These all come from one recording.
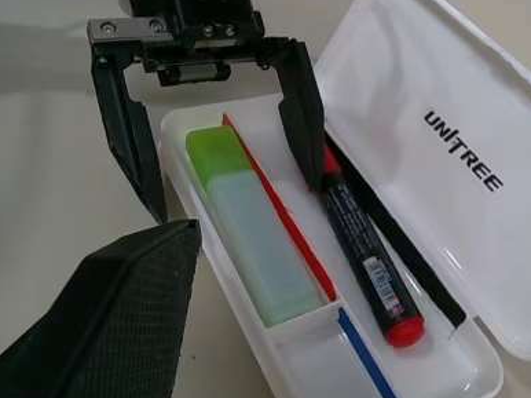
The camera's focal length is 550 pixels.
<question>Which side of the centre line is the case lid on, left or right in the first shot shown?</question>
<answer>Right</answer>
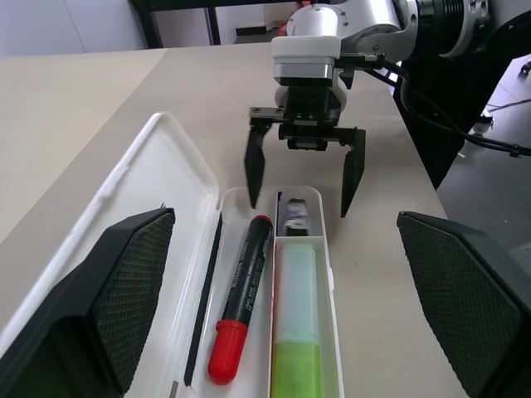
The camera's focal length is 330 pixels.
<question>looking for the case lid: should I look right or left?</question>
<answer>Left</answer>
